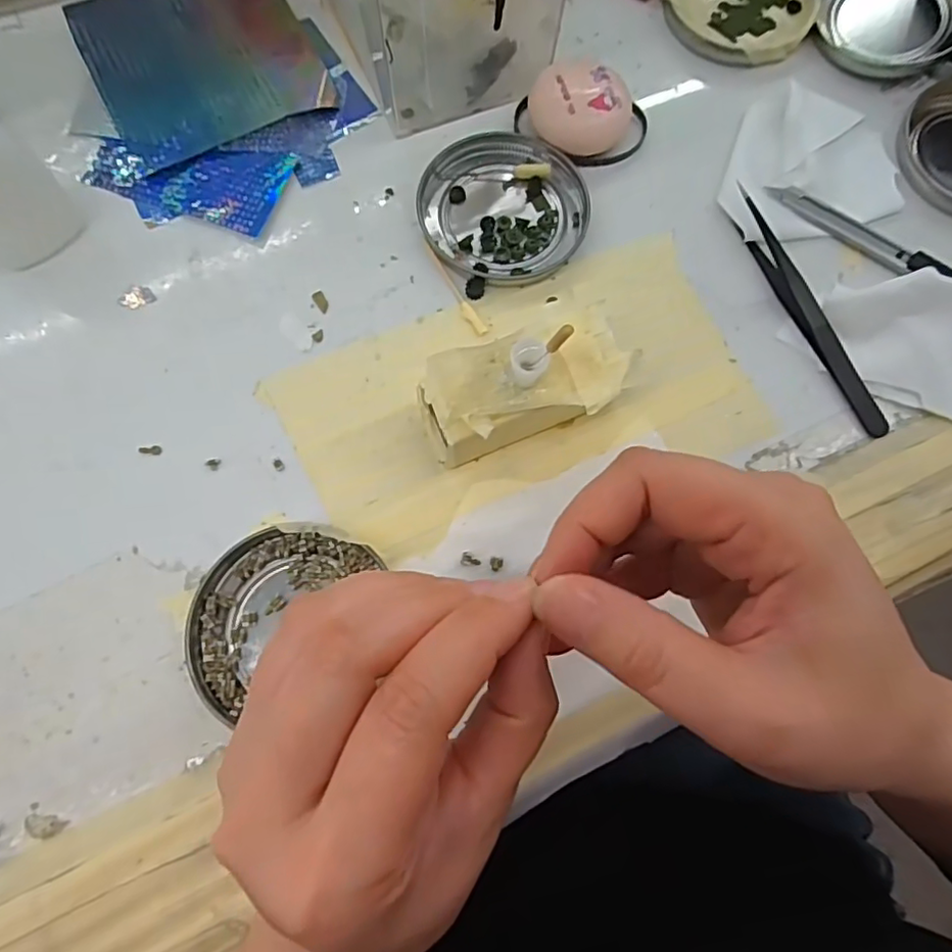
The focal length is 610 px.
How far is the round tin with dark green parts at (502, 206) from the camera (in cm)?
29.0
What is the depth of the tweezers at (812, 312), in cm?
27.6
